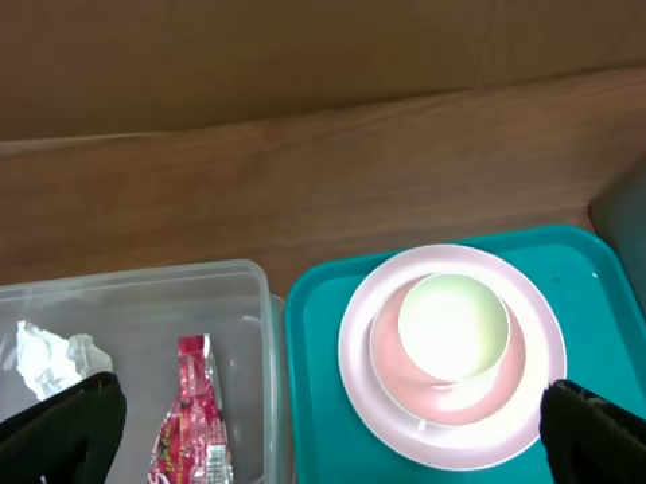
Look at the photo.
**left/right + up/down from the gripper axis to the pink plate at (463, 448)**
Right by 102 mm; down by 224 mm

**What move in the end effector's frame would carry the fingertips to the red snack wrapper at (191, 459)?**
Left by 118 mm; down by 245 mm; forward by 172 mm

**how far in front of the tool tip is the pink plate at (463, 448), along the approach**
166 mm

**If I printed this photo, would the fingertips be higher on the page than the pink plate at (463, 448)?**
Yes

